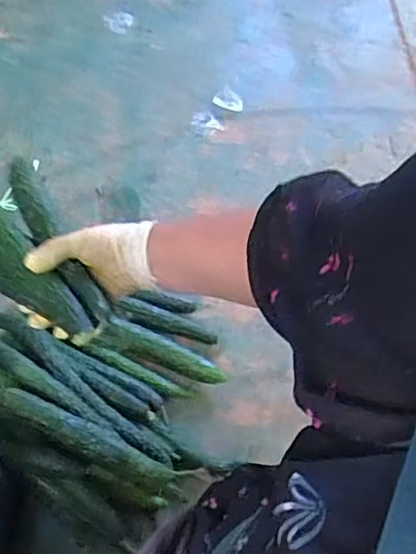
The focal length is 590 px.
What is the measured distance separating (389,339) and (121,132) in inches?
39.40

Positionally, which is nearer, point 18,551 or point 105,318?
point 105,318

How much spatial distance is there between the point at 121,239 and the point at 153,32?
82.8 centimetres

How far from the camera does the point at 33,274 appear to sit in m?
0.563

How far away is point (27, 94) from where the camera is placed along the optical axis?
46.04 inches

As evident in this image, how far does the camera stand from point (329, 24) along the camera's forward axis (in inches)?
51.96

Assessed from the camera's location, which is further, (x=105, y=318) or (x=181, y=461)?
(x=181, y=461)

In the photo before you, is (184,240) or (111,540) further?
(111,540)

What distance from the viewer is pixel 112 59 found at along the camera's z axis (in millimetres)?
1242

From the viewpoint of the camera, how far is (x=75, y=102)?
3.862 ft

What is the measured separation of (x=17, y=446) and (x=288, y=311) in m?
0.459

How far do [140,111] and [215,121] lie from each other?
144 millimetres

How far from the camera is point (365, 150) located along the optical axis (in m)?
1.167

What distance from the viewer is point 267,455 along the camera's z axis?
0.860 metres

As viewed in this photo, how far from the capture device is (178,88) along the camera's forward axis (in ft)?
3.941

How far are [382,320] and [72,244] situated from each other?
403mm

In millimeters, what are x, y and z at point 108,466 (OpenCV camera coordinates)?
(-120, 229, 678)

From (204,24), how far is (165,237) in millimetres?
907

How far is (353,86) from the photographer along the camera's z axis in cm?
125.1

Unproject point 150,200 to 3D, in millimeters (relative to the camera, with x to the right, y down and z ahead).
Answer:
(-109, -131, 1077)

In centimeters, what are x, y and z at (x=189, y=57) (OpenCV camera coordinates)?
(-5.0, -42.9, 125.9)
